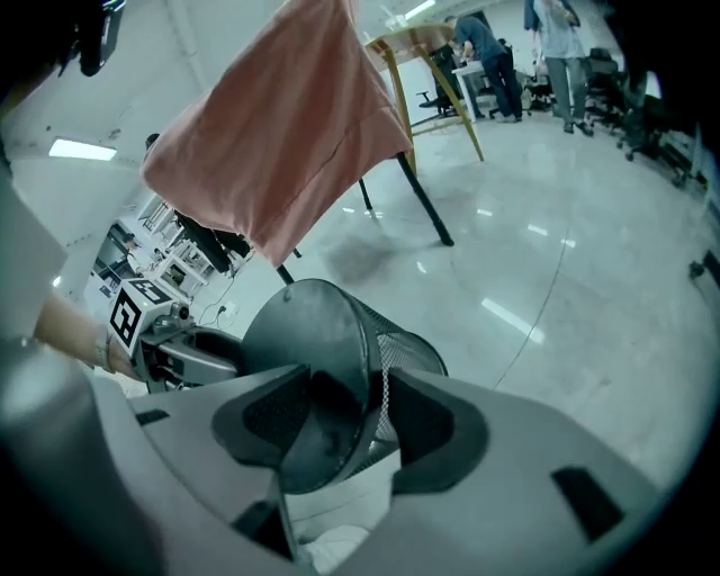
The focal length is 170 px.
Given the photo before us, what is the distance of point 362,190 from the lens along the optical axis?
0.82 meters

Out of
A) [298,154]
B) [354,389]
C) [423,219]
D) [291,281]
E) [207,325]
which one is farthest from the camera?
[207,325]

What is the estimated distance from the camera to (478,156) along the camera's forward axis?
2.507ft

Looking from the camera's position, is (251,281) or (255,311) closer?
(255,311)

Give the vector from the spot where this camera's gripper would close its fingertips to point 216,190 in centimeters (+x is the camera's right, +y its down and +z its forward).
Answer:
(-24.8, -23.5, 13.8)

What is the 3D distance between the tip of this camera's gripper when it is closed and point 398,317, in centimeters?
34.6

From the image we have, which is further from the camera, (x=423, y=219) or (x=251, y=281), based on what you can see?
(x=251, y=281)

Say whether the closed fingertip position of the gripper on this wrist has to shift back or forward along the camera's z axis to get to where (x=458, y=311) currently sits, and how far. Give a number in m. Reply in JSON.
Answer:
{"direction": "forward", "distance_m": 0.253}

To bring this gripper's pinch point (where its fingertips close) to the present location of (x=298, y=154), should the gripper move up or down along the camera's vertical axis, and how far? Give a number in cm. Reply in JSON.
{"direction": "up", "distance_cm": 30.0}

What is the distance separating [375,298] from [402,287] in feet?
0.28

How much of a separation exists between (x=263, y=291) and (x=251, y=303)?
10.7cm

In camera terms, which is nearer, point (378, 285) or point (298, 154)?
point (298, 154)

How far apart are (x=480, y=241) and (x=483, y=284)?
16.4 cm

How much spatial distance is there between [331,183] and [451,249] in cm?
39.4

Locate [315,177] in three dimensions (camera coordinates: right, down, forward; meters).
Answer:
(-0.071, -0.217, 0.299)

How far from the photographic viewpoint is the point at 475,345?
29.7 centimetres

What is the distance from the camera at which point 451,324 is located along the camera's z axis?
34.9cm

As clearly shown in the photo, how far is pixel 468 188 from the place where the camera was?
61.8cm

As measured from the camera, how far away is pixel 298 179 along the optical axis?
295 millimetres

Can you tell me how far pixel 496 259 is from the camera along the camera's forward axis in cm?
37.8

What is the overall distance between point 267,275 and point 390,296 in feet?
2.88

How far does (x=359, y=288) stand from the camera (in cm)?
56.2

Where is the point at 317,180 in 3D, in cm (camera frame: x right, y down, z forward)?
(-6.8, -21.3, 30.4)

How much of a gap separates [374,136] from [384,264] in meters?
0.38

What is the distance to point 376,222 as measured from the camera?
781mm

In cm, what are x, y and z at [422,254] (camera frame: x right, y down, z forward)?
(22.8, -10.3, 51.7)

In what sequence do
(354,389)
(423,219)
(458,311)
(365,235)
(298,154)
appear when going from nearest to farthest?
(354,389) → (298,154) → (458,311) → (423,219) → (365,235)
